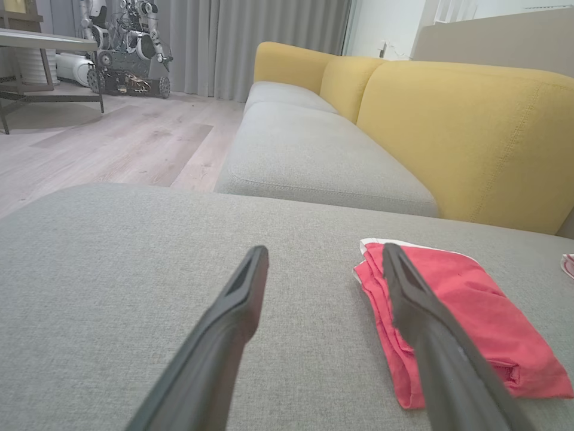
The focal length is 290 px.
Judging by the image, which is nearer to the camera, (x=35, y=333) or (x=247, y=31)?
(x=35, y=333)

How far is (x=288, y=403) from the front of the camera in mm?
197

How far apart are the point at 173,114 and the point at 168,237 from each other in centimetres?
245.4

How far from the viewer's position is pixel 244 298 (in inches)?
3.17

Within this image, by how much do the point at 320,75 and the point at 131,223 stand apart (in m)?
2.659

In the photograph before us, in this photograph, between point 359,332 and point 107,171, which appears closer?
point 359,332

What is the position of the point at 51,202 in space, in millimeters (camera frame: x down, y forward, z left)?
(-17, 417, 310)

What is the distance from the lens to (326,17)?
3241 millimetres

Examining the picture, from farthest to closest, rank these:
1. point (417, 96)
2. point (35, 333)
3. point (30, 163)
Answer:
point (30, 163), point (417, 96), point (35, 333)

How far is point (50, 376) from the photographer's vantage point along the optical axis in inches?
7.94

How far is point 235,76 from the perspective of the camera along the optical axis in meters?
3.482

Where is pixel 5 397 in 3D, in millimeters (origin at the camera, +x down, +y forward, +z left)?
(114, 188, 177)

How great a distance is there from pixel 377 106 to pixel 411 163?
495mm

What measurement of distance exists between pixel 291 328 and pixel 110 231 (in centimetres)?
24.2

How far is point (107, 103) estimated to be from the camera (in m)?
2.488

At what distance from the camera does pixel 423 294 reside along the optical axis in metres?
0.074

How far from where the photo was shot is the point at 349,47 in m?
3.063

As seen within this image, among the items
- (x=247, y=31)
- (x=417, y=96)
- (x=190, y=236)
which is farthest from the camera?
(x=247, y=31)

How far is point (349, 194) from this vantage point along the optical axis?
67.1 cm

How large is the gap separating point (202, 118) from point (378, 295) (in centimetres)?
257.5

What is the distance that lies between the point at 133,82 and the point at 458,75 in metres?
2.933

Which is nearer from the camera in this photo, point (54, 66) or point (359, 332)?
point (359, 332)

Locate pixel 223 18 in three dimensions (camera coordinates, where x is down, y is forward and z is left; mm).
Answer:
(-2077, 3219, 657)
